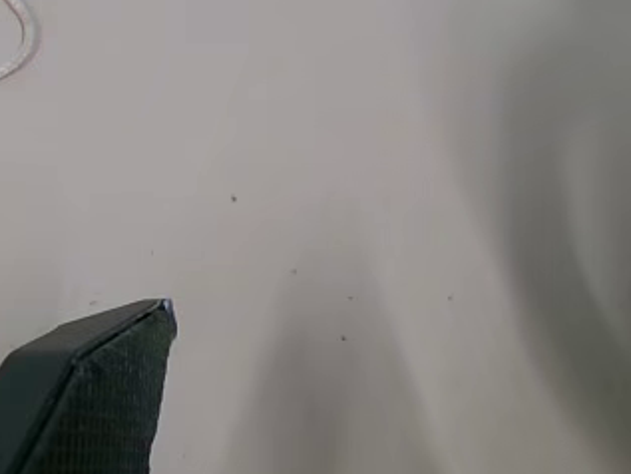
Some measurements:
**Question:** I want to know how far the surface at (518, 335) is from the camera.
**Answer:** approx. 17.3 centimeters

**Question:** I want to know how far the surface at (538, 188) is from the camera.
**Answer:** approx. 19.7 centimeters

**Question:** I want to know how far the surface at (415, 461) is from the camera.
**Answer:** approx. 14.9 centimeters

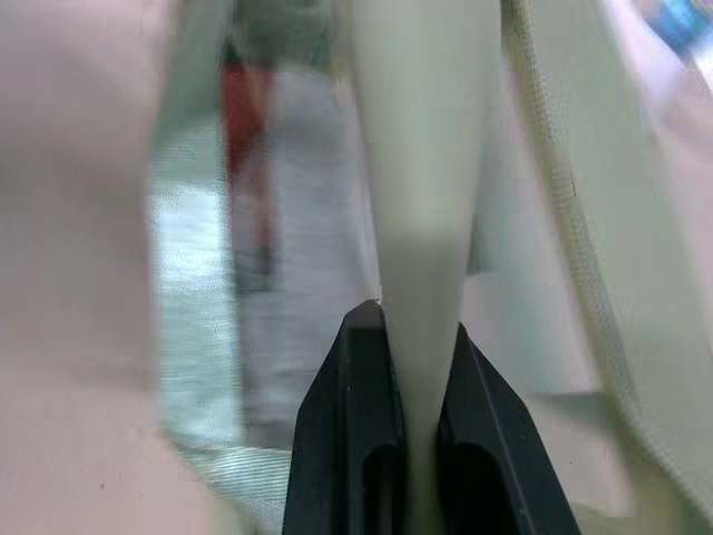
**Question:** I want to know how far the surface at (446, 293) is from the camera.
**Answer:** approx. 6.5 centimeters

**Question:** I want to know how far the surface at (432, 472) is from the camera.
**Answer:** approx. 6.4 centimeters

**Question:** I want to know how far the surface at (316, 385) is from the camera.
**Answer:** approx. 6.4 centimeters

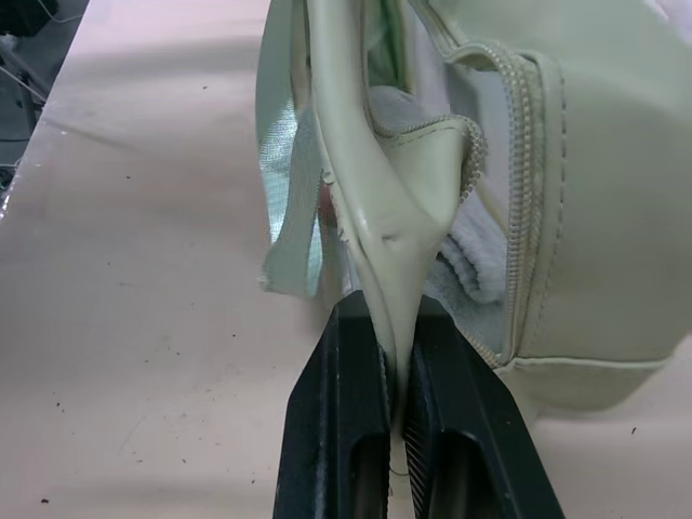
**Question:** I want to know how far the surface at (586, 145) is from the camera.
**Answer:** approx. 7.7 centimeters

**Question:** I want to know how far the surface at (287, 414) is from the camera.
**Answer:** approx. 6.1 centimeters

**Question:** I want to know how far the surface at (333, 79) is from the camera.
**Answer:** approx. 7.9 centimeters

